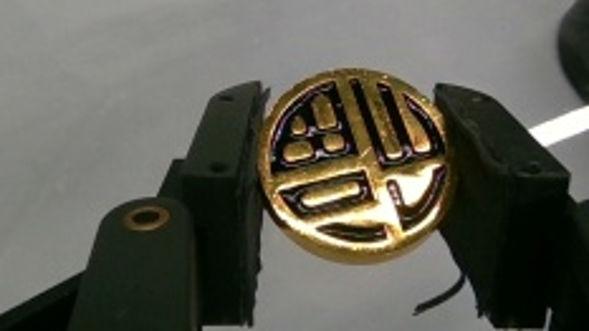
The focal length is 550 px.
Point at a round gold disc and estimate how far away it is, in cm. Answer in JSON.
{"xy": [355, 150], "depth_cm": 9.0}
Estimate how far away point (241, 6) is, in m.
0.263
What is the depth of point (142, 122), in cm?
22.6
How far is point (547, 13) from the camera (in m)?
0.283
